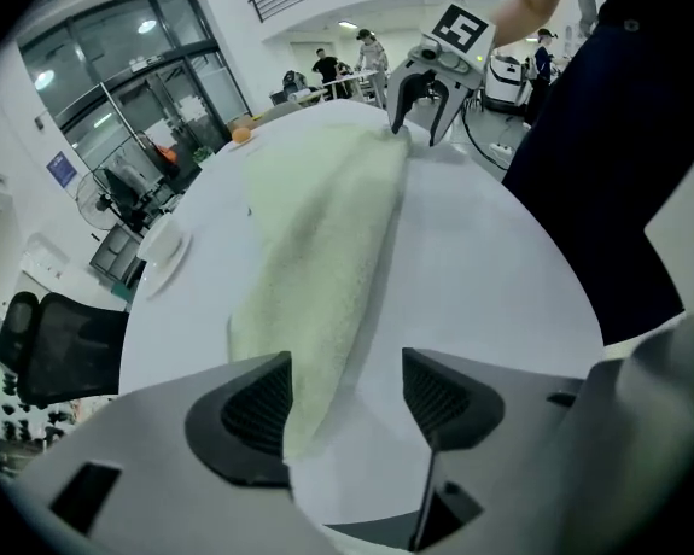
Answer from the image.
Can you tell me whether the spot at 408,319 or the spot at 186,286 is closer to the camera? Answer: the spot at 408,319
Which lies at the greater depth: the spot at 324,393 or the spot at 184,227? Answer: the spot at 184,227
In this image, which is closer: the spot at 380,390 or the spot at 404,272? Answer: the spot at 380,390
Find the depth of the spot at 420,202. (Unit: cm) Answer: ~18.7 centimeters
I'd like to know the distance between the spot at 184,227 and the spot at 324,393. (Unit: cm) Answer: ~43.0 centimeters
